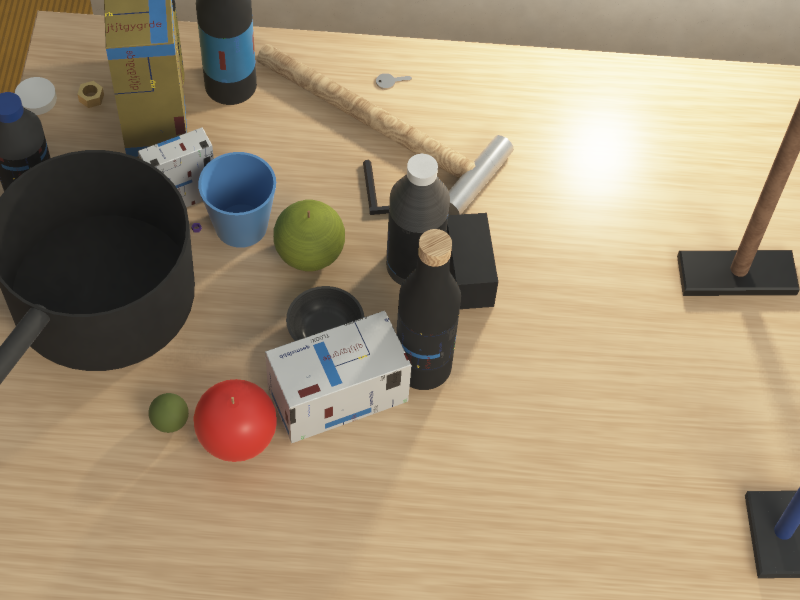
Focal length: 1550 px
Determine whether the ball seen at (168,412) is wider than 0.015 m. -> yes
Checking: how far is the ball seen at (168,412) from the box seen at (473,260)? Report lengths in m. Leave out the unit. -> 0.35
